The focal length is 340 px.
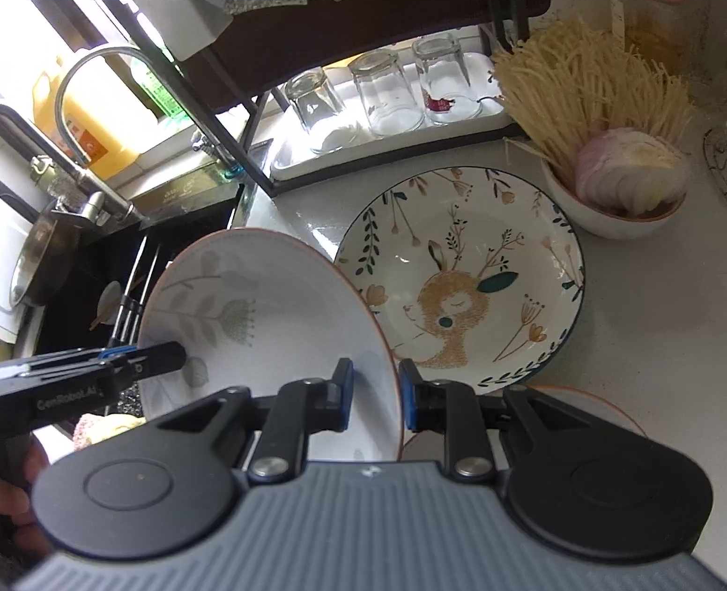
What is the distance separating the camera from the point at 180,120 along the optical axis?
1.681ft

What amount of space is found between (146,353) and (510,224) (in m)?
0.275

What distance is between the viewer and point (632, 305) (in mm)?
200

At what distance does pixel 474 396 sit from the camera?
0.089 meters

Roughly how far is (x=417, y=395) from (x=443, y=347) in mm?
142

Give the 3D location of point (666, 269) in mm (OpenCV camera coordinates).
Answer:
(240, -18, 197)

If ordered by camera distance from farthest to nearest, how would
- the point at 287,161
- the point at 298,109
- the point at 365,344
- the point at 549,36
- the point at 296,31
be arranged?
the point at 287,161, the point at 298,109, the point at 296,31, the point at 549,36, the point at 365,344

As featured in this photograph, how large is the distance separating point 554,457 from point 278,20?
1.196 ft

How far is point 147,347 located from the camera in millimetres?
183

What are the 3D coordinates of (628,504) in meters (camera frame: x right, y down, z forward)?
(0.043, 0.035, 0.037)

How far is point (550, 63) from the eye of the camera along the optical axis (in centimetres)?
17.2

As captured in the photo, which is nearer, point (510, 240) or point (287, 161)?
point (510, 240)

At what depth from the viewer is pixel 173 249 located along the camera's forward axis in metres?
0.508

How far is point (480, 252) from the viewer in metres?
0.255

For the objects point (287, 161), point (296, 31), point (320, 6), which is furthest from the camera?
point (287, 161)

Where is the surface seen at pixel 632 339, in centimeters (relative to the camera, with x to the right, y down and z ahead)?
(19.0, 3.3, 19.2)

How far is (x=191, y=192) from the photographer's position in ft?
1.519

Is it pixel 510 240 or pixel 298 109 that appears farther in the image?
pixel 298 109

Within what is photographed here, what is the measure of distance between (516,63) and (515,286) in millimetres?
162

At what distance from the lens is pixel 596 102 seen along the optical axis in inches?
6.53

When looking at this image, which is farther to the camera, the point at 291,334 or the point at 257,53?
the point at 257,53

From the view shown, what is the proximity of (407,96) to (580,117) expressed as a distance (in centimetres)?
20.6

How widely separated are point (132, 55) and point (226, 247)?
1.039 ft
